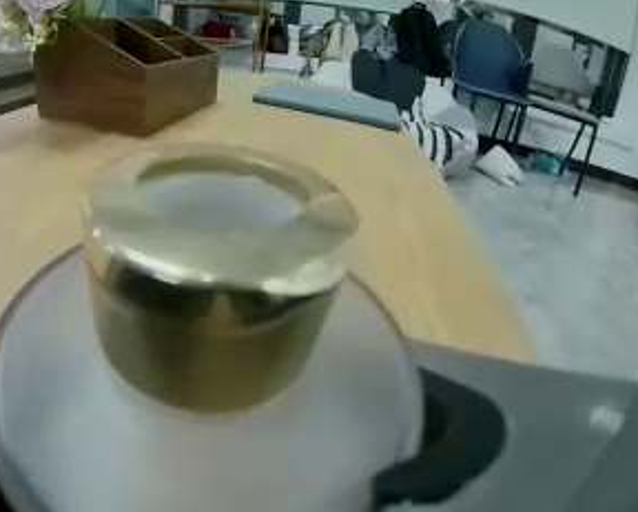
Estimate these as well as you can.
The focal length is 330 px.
Depth to pixel [171, 275], please. Report lengths in cm. -> 6.2 cm
Is pixel [109, 34] more distant from the camera than 46 cm? -> no
Range to pixel [3, 3]? Report lengths in cm. -> 13.1 cm
